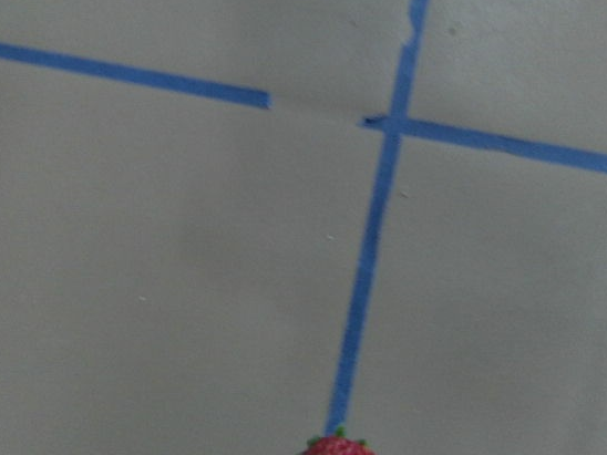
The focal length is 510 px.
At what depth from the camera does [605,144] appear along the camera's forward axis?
275 millimetres

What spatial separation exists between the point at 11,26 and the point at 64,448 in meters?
0.256

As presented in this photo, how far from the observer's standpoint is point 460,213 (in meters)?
0.278

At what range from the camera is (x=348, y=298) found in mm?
280

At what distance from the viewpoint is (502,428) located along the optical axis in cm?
26.7

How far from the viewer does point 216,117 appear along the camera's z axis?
29.5 centimetres

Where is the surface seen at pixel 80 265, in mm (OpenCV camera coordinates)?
(-130, 22, 296)

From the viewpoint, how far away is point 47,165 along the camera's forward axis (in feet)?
0.994

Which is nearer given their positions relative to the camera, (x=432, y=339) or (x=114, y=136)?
(x=432, y=339)

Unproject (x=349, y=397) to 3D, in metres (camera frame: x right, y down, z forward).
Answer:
(0.025, 0.091, 0.275)

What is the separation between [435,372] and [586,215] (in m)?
0.115

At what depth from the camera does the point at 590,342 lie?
0.877ft

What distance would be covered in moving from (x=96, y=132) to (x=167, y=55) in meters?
0.062

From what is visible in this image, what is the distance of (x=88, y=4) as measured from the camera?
308mm

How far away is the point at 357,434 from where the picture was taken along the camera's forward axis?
0.274 metres

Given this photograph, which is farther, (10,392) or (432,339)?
(10,392)

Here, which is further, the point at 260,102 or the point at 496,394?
the point at 260,102

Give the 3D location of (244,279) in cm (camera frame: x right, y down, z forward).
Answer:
(-3.3, 2.9, 28.6)

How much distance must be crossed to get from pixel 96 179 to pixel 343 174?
145mm

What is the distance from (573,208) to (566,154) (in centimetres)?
2.9

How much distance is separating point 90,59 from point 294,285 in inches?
7.20
